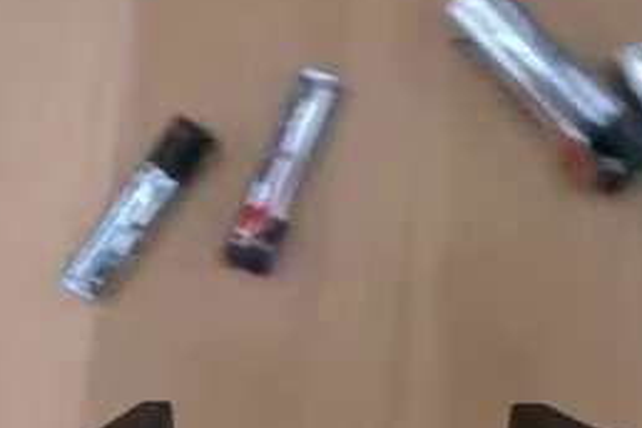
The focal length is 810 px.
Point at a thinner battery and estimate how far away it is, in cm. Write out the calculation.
Location: (260, 232)
Edge pixels: (243, 271), (326, 73)
Size in the image = √((326 - 243)² + (271 - 73)²) = 215 px
Real size ≈ 4.3 cm
Distance = focal length × real size / size in the image = 810 × 4.3 / 215 = 16.2 cm
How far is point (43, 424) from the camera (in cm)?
17.4
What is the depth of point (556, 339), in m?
0.164
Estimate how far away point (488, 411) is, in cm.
16.5
